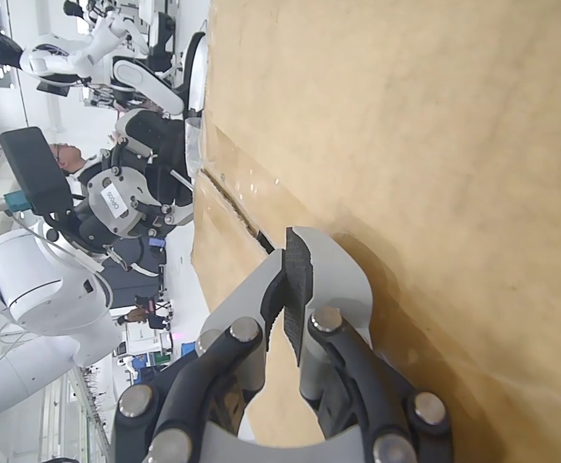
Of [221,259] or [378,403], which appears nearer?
[378,403]

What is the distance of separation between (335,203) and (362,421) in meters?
0.08

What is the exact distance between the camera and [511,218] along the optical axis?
0.202 feet

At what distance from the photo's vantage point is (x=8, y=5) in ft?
15.43

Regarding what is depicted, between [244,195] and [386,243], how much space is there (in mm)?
118

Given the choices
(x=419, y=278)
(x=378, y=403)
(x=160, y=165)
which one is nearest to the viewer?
(x=378, y=403)

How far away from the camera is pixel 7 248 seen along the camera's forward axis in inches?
12.76

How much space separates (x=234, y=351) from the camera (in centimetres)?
7.8

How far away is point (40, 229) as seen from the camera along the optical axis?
0.31 metres

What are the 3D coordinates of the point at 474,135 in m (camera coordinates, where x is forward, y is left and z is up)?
(0.068, -0.045, 0.022)

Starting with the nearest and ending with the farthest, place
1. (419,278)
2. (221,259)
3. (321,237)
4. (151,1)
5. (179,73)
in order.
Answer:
(419,278) → (321,237) → (221,259) → (151,1) → (179,73)

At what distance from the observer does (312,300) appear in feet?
0.31

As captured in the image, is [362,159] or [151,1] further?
[151,1]

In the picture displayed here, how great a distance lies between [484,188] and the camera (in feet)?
0.22

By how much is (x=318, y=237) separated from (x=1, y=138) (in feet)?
0.90

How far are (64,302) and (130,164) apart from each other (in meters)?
0.18

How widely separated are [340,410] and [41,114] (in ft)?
22.72

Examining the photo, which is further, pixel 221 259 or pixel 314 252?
pixel 221 259

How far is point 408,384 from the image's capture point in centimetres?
7.3

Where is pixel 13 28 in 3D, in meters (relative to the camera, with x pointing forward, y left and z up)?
(4.862, 4.452, 3.393)

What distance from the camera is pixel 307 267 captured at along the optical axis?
0.338ft

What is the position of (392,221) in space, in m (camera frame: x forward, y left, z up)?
(0.093, -0.034, 0.003)

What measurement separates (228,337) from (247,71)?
14.8cm
